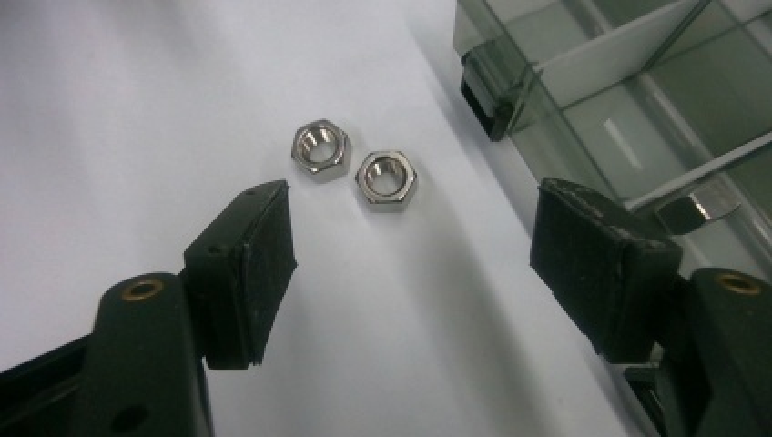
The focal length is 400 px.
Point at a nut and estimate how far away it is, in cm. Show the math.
Location: (319, 132)
Endpoints: (301, 128), (345, 172)
Apparent size = √((345 - 301)² + (172 - 128)²) = 62 px
True size ≈ 2.4 cm
Distance from the camera = focal length · true size / apparent size = 400 · 2.4 / 62 = 15.5 cm
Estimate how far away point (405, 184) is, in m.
0.145
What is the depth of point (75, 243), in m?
0.162
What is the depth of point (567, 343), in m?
0.135
